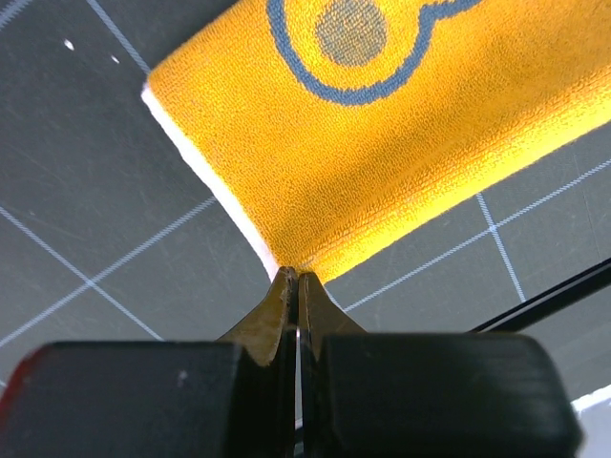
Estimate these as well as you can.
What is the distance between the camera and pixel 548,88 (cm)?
13.9 cm
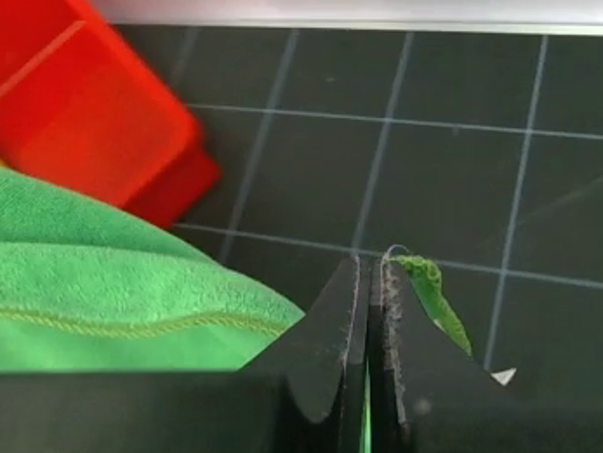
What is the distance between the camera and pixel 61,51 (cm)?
68.9 cm
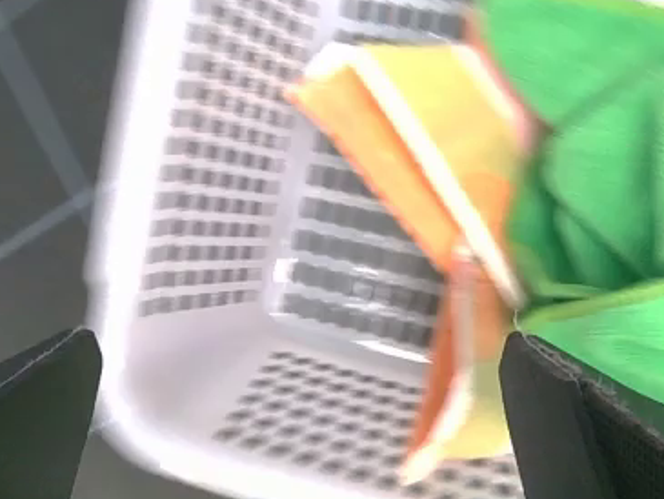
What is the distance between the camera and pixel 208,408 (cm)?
27.5 cm
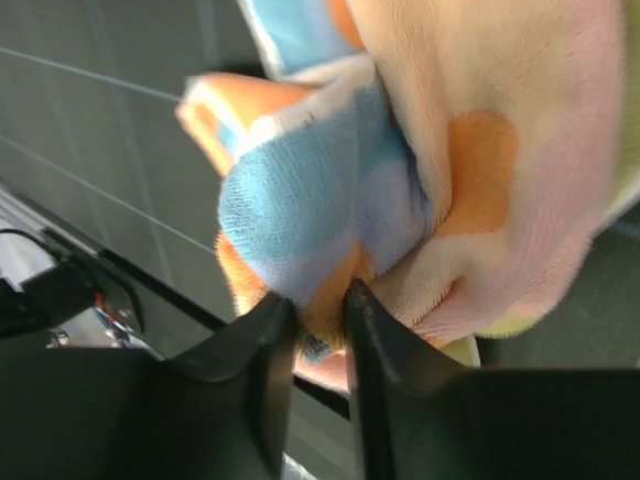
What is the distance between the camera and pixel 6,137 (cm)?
48.3 cm
